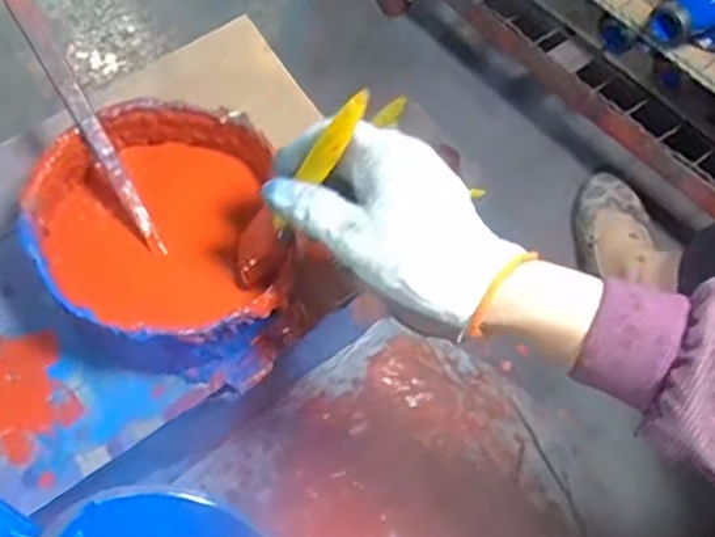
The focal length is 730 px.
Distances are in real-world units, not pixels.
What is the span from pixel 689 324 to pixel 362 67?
2.327 ft

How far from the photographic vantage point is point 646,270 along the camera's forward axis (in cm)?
71.2

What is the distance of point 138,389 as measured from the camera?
0.51 meters

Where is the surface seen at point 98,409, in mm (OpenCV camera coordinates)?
(-177, 97, 503)

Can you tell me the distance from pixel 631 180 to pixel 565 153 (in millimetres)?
86

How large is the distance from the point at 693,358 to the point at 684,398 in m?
0.02

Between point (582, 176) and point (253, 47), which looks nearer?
point (253, 47)

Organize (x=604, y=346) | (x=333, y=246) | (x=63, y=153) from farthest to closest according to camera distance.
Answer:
(x=63, y=153) → (x=333, y=246) → (x=604, y=346)

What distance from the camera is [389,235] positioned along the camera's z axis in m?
0.36

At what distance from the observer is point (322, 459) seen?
718 mm

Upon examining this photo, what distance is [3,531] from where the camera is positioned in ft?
0.77

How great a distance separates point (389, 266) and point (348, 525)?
0.41m

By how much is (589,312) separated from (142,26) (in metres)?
0.83

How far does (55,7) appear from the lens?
984mm

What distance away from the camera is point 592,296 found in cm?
35.1

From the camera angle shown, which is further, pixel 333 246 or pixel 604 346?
pixel 333 246

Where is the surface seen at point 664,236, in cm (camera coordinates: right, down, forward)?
(35.8, -3.7, 85.5)

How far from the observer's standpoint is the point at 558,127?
3.052ft

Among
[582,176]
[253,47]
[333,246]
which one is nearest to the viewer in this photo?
[333,246]

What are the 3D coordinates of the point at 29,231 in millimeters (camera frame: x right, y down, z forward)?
(-199, -23, 446)

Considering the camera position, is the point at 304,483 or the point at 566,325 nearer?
the point at 566,325

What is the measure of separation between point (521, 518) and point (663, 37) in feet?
1.54

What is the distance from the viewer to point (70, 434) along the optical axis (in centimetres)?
49.3
